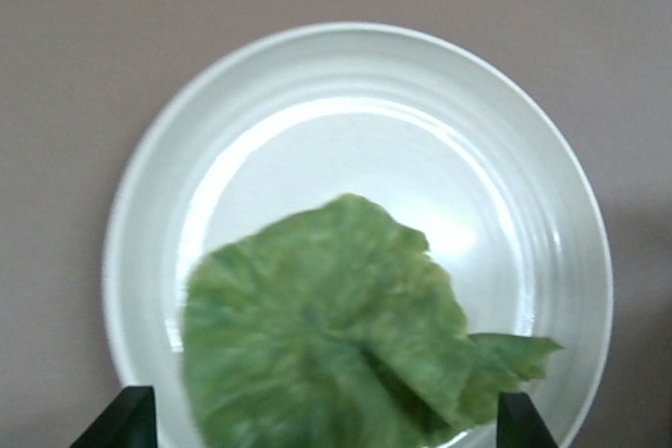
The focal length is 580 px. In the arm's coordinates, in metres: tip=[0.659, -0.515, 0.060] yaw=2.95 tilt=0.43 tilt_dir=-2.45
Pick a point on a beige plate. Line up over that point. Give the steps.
Beige plate: at (331, 102)
Going straight down, the gripper lands at: (297, 403)
Offset right in the image ≈ 0.014 m
Offset up in the image ≈ 0.119 m
Image right, in the arm's axes = (cos(yaw), sin(yaw)) = (cos(2.95), sin(2.95)) = (-0.982, 0.190)
Image up, in the arm's axes = (-sin(yaw), cos(yaw)) = (-0.190, -0.982)
Move = offset right * image right + offset up * image up = 0.014 * (-0.982, 0.190) + 0.119 * (-0.190, -0.982) = (-0.036, -0.114) m
New position = tip + move = (0.659, -0.515) + (-0.036, -0.114) = (0.623, -0.629) m
Length of the move = sqrt((-0.036)^2 + (-0.114)^2) = 0.120 m
Lined up before the move (within 0.02 m)? 0.120 >= 0.02, so no
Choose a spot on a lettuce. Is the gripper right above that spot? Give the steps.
Lettuce: at (321, 351)
Going straight down, the gripper lands at: (297, 403)
Offset right in the image ≈ 0.009 m
Offset up in the image ≈ 0.018 m
Image right, in the arm's axes = (cos(yaw), sin(yaw)) = (cos(2.95), sin(2.95)) = (-0.982, 0.190)
Image up, in the arm's axes = (-sin(yaw), cos(yaw)) = (-0.190, -0.982)
Move = offset right * image right + offset up * image up = 0.009 * (-0.982, 0.190) + 0.018 * (-0.190, -0.982) = (-0.012, -0.016) m
New position = tip + move = (0.659, -0.515) + (-0.012, -0.016) = (0.647, -0.531) m
Length of the move = sqrt((-0.012)^2 + (-0.016)^2) = 0.02000 m
Lined up (within 0.02 m)? 0.02000 >= 0.02, so no
